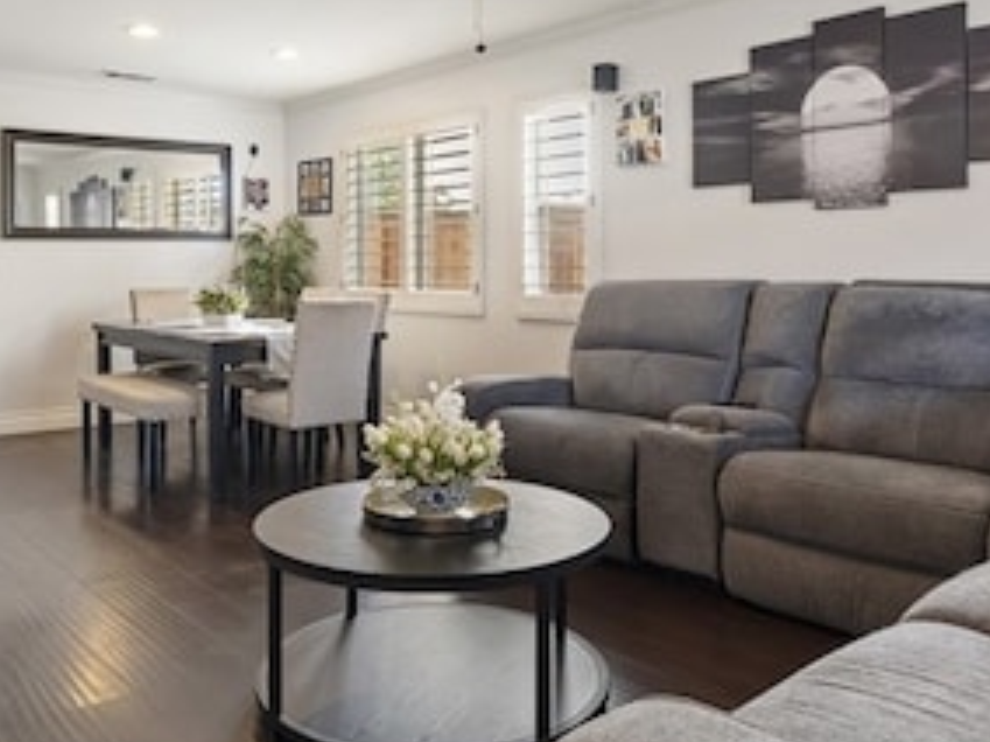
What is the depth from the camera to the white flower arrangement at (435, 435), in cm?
237.5
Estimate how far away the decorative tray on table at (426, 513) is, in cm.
233.0
